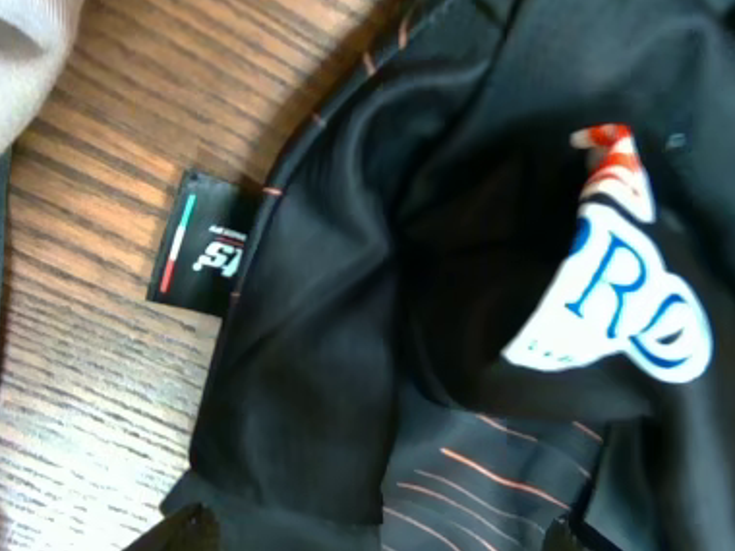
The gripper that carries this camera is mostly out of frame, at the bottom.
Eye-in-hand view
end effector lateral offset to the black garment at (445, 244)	1.4 cm right.
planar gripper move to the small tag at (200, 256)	4.1 cm left, 2.2 cm up.
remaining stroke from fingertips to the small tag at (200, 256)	6.3 cm.
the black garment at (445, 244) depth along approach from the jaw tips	5.6 cm.
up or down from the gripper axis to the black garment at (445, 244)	Up.
